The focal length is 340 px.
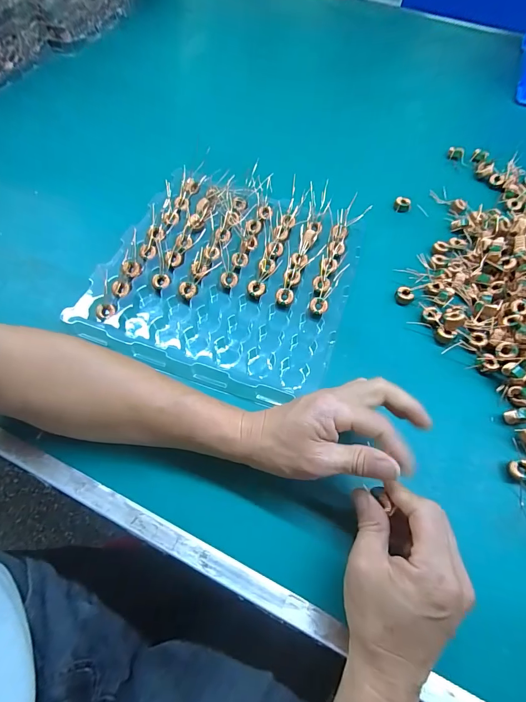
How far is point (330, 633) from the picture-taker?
25.7 cm

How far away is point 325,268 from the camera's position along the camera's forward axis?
418mm

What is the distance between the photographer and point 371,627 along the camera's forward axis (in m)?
0.22

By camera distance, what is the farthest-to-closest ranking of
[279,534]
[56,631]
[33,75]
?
[33,75]
[56,631]
[279,534]

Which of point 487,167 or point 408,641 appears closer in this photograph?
point 408,641

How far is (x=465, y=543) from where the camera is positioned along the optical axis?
296mm

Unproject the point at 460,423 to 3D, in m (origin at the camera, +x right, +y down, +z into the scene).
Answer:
(0.206, 0.075, 0.352)

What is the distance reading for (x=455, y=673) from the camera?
250mm

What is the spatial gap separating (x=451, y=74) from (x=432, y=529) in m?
0.93

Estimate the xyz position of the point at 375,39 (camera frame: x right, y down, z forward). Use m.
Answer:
(0.272, -0.752, 0.812)

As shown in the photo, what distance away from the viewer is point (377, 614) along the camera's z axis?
0.718 feet

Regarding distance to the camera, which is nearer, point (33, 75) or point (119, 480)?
point (119, 480)

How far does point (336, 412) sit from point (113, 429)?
0.19m

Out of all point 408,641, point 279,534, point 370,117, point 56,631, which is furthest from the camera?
point 370,117

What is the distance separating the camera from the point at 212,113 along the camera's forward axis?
38.57 inches

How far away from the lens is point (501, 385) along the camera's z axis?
1.196 feet

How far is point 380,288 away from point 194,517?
331 millimetres

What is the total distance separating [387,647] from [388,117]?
3.502ft

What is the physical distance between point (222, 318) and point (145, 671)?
367 millimetres

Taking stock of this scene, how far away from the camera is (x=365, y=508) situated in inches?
10.46

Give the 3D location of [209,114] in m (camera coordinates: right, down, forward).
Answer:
(-0.156, -0.686, 0.975)

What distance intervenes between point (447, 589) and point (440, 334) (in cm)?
26.3

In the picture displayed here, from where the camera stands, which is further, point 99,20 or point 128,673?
point 99,20
